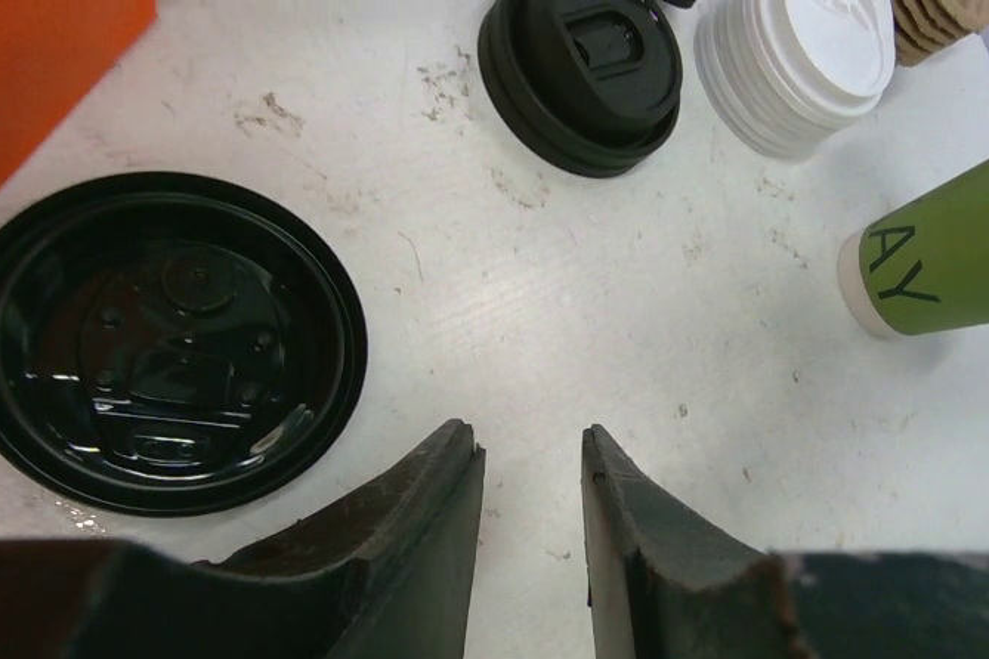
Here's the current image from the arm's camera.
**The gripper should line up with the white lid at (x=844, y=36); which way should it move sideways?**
Right

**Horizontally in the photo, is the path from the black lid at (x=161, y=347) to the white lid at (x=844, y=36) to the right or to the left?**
Right

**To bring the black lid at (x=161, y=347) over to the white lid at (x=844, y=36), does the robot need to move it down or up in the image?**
Up

